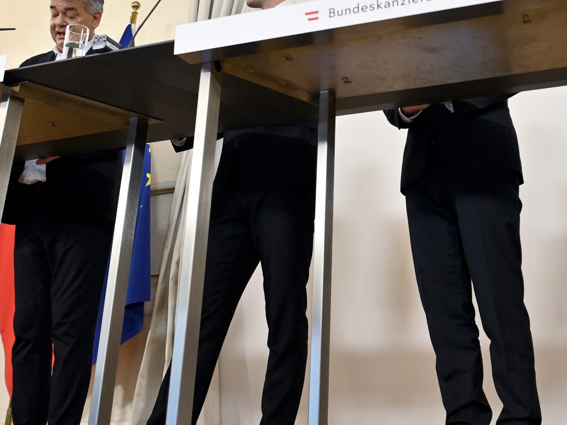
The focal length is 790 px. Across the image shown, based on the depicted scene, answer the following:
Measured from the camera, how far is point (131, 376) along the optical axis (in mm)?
2985

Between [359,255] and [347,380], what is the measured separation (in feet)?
1.35

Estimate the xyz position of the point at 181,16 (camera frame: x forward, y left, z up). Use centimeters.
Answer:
(332, 43, 83)

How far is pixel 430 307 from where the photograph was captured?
5.26 ft

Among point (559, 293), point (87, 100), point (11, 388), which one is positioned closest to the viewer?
point (87, 100)

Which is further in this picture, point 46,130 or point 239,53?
point 46,130

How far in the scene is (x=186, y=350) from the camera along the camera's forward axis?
1349mm

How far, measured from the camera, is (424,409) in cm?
245

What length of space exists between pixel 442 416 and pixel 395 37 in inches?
57.2

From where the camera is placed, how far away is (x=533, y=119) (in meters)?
2.54

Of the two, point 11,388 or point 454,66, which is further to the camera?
point 11,388

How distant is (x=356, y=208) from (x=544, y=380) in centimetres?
83

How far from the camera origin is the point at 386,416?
2494 millimetres

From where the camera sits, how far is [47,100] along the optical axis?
1.71m

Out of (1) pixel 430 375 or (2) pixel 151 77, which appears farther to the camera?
(1) pixel 430 375

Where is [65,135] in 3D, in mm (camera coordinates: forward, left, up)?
(1944, 531, 188)

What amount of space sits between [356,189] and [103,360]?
1.29m

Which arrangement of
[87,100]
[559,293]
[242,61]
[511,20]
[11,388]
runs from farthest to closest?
[11,388] > [559,293] > [87,100] > [242,61] > [511,20]

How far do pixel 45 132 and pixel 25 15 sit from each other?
211cm

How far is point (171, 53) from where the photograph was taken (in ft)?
4.79

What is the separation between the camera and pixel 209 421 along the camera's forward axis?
2700mm

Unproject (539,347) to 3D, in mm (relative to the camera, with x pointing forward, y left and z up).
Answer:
(2362, -766, -405)

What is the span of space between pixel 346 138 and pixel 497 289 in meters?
1.38
